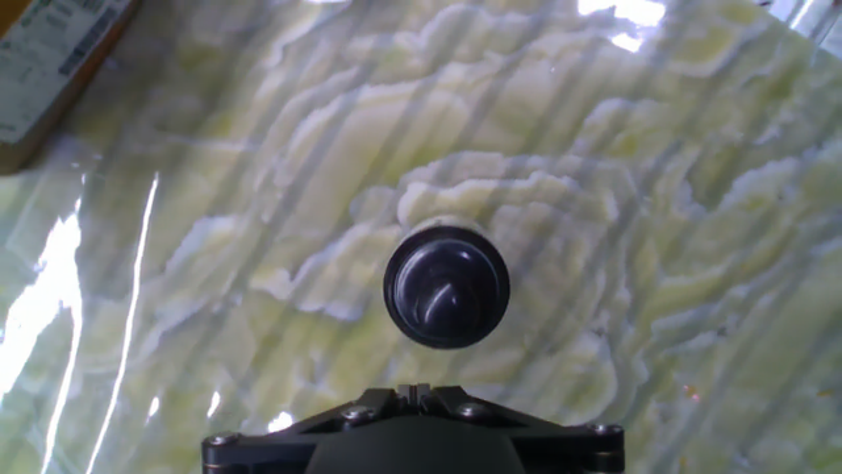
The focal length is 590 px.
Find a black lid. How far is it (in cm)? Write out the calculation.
Position in the image: (445, 282)
Opposite edges: (384, 287), (508, 287)
Span in pixels = 508 - 384 = 124 px
Real span ≈ 6.3 cm
Distance = focal length · real span / span in pixels = 590 · 6.3 / 124 = 30.0 cm
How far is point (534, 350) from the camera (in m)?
0.413
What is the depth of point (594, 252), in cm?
40.4
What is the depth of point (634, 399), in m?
0.414
